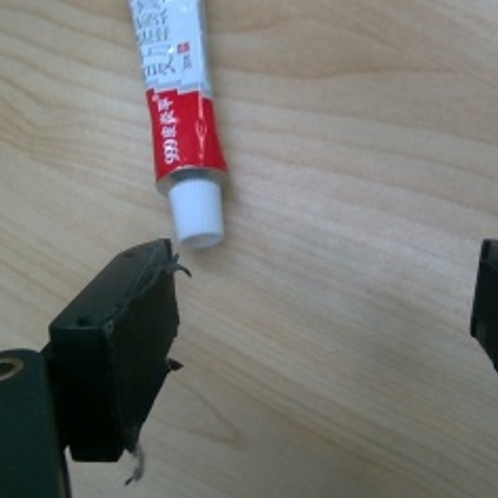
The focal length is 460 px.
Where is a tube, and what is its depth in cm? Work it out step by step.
Pixel: (190, 182)
Edge pixels: (153, 122), (214, 112)
Apparent span = √((214 − 153)² + (122 − 112)²) = 62 px
Actual span ≈ 1.8 cm
Distance from the camera = focal length × actual span ÷ apparent span = 460 × 1.8 ÷ 62 = 13.4 cm
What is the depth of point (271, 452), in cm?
12.8
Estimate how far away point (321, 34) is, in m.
0.16
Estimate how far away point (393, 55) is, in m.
0.15
